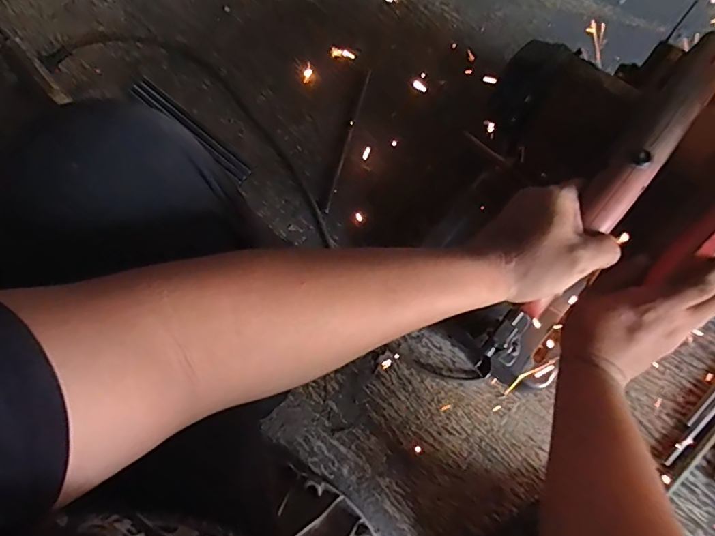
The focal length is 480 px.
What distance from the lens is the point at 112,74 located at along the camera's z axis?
0.842m

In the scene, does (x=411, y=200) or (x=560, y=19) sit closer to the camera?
(x=411, y=200)

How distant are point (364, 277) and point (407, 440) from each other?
1.486ft

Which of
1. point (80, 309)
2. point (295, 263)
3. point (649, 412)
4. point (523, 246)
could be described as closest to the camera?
point (80, 309)

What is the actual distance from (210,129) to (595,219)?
65.9 cm

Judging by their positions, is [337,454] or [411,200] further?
[411,200]

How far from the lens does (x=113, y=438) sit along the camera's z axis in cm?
20.9

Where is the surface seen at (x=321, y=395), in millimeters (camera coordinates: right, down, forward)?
(-52, 186, 698)

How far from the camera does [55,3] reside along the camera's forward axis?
34.63 inches

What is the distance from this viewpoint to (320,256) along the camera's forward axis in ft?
0.994

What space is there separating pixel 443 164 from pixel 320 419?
0.424m

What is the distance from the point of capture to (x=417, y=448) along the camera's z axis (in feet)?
2.220

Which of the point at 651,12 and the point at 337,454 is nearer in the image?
the point at 337,454

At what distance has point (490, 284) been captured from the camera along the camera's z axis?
13.46 inches

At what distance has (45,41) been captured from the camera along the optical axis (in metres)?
0.844

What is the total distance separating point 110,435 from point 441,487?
0.557 meters

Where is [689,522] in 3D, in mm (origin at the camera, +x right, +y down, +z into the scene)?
(439, 336, 635)

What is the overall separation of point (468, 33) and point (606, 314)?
0.653 meters

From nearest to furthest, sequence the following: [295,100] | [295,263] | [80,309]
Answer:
[80,309] < [295,263] < [295,100]

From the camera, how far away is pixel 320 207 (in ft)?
2.535

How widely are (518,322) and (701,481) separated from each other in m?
0.335

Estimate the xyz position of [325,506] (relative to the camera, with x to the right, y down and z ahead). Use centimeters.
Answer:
(-4.1, 30.6, 61.5)

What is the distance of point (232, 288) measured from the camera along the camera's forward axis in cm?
26.4
